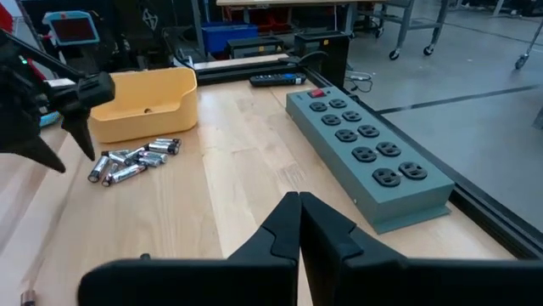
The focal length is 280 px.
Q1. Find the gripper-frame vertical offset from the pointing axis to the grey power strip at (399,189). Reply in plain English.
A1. For the arm to point straight at the grey power strip at (399,189), its up/down shift in gripper coordinates is 9.5cm down.

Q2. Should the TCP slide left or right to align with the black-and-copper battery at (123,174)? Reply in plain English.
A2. The black-and-copper battery at (123,174) is positioned to the gripper's left.

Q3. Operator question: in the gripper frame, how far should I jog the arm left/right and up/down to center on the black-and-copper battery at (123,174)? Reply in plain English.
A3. To line the gripper up with the black-and-copper battery at (123,174) in its own frame, it should move 23.1cm to the left and 11.3cm down.

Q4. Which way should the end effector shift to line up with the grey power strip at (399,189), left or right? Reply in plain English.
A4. The lateral correction needed for the grey power strip is to the right.

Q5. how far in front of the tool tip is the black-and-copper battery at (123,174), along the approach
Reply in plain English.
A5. Projected onto the approach axis, the distance from the fingertips to the black-and-copper battery at (123,174) comes to 27.0cm.

